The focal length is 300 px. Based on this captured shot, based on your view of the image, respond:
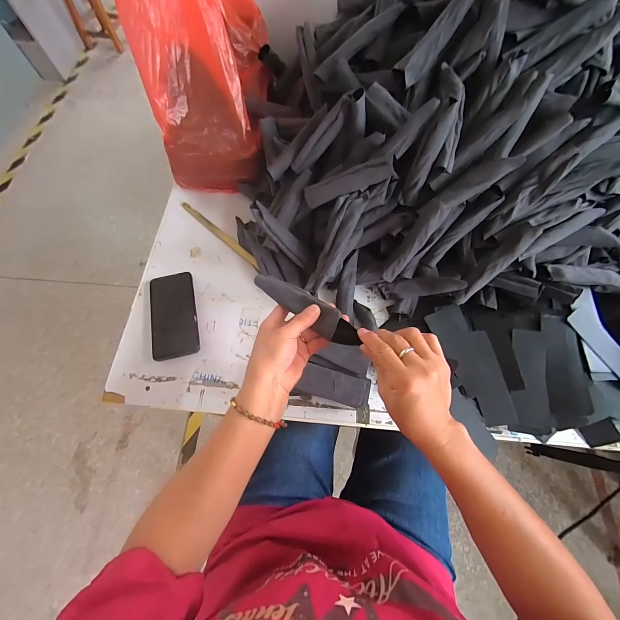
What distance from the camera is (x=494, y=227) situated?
0.47 metres

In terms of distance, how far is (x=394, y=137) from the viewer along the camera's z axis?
44.3 cm

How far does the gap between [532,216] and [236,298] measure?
515mm

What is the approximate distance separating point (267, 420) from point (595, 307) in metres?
0.55

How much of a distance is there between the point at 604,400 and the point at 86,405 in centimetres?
156.3

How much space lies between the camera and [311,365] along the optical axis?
0.49 m

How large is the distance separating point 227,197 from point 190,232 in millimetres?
112

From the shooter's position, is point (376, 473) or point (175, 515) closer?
point (175, 515)

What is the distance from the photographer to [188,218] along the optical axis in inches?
24.98

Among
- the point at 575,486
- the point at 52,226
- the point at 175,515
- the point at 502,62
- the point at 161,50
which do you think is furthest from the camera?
the point at 52,226

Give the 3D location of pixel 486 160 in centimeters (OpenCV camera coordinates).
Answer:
(26.4, -22.4, 44.4)

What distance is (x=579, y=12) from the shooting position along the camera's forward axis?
39.4 centimetres

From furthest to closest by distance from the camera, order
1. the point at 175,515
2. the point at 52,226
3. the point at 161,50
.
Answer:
1. the point at 52,226
2. the point at 161,50
3. the point at 175,515

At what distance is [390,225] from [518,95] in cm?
23.3

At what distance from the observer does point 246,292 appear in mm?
574

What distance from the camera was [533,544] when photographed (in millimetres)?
291

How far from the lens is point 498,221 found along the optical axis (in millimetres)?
461

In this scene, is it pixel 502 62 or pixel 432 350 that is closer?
pixel 432 350

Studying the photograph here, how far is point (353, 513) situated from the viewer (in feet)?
1.39

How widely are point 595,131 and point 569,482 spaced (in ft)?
4.36

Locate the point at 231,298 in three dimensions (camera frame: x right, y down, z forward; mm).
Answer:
(-150, -23, 567)

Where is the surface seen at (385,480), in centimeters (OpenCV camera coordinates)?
(13.2, 29.5, 51.3)

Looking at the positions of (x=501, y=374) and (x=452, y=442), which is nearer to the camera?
(x=452, y=442)
